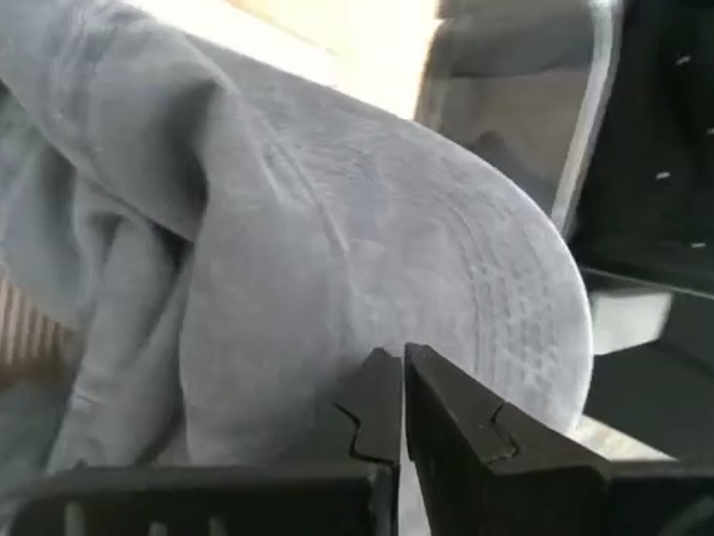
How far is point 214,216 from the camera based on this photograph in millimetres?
95

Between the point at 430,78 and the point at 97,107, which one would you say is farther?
the point at 430,78

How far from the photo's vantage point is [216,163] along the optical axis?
0.316 ft

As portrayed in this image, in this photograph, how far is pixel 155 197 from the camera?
0.106 metres

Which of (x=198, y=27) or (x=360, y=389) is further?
(x=198, y=27)

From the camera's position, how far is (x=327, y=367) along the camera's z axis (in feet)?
0.327

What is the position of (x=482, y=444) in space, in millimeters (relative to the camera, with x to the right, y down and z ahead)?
(17, 23, 63)

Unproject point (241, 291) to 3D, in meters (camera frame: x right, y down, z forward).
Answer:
(-0.023, 0.005, 0.095)

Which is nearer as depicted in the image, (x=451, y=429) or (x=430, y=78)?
(x=451, y=429)

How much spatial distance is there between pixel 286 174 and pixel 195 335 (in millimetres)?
38

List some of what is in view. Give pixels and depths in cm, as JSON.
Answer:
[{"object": "grey hat", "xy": [319, 255], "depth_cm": 9.9}]

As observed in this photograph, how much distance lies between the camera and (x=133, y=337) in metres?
0.113

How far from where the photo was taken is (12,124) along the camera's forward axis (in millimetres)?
123

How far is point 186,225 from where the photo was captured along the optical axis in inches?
4.23

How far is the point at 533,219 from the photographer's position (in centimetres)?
11.9

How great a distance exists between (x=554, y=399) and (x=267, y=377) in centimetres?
7.3

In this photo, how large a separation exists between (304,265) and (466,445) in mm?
48
